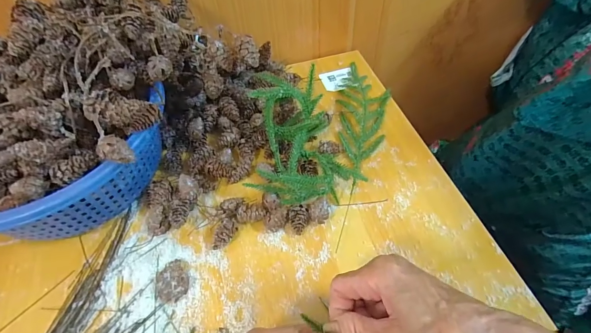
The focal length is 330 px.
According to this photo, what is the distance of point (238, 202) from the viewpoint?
1.292 feet

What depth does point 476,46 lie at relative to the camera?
0.707 m

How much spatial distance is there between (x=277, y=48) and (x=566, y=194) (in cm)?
47.8

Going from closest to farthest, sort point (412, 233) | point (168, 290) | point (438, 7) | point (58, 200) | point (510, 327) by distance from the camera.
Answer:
point (510, 327), point (58, 200), point (168, 290), point (412, 233), point (438, 7)

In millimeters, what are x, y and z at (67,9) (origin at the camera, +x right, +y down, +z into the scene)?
(-237, -163, 341)

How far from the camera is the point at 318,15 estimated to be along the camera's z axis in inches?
21.12

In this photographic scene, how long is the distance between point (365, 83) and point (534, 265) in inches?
16.35

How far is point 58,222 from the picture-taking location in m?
0.345

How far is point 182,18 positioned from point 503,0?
59.0cm

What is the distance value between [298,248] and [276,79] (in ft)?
0.964

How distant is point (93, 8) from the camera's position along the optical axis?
348 millimetres

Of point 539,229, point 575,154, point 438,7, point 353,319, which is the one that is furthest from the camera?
point 438,7

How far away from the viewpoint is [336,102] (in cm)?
51.5

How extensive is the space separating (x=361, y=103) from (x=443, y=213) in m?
0.194

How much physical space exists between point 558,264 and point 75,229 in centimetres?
69.4

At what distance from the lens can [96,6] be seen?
349 millimetres

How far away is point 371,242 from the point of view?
371 millimetres

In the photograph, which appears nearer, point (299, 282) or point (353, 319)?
point (353, 319)

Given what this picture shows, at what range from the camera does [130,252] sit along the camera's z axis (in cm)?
37.4

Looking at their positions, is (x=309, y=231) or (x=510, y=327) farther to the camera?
(x=309, y=231)

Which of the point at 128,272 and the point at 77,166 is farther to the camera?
the point at 128,272

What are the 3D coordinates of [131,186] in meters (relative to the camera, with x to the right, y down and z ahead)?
(-0.191, 0.024, 0.382)

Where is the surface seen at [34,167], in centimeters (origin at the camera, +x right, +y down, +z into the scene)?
(-26.5, 0.1, 33.2)
